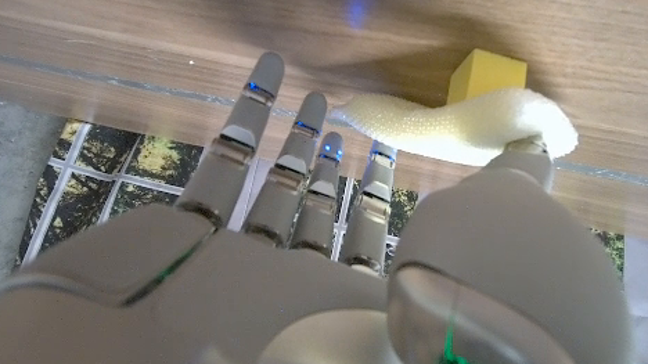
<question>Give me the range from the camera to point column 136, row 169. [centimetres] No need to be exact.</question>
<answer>The depth is 57 cm.</answer>
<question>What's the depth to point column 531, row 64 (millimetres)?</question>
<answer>I'd say 126 mm.</answer>
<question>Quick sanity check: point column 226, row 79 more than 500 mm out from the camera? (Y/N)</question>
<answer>N</answer>
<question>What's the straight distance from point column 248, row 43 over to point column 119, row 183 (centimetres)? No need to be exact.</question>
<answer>It's about 50 cm.</answer>
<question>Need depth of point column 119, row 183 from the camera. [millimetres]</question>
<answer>Its depth is about 564 mm.</answer>
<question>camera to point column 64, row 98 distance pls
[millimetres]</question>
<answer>440 mm or so.</answer>
